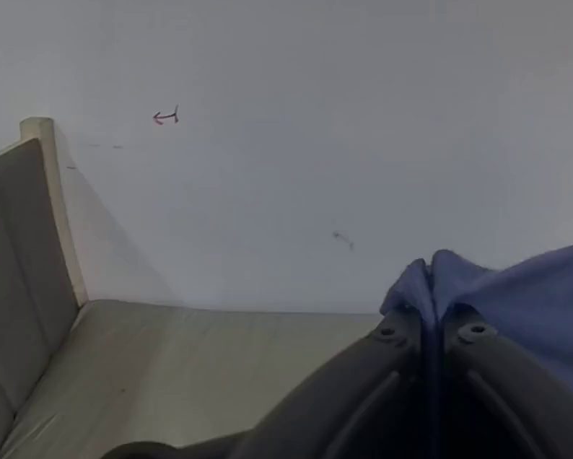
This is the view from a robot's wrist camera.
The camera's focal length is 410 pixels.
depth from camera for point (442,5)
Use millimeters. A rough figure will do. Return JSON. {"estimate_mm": 562}
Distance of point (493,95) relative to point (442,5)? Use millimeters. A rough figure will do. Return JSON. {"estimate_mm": 188}
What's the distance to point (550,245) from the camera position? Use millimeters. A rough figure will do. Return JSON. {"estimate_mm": 749}
